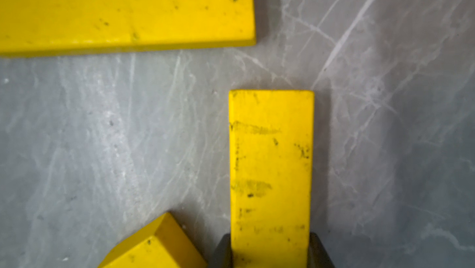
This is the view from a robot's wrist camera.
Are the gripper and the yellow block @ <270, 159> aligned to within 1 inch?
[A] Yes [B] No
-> [B]
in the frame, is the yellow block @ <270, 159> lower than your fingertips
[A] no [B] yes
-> [A]
